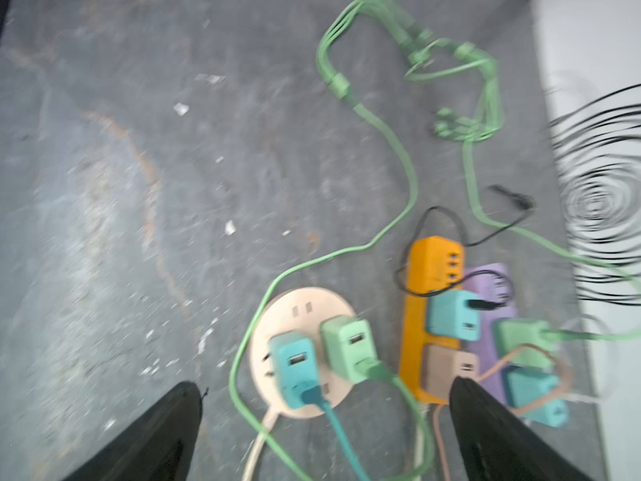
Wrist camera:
* **the spot at pixel 633,77 depth (from camera):** 41.2cm.
* **distance from camera to the spot at pixel 585,370:** 38.8cm.
* **Euclidean the spot at pixel 213,275–the spot at pixel 633,77:** 66.7cm.
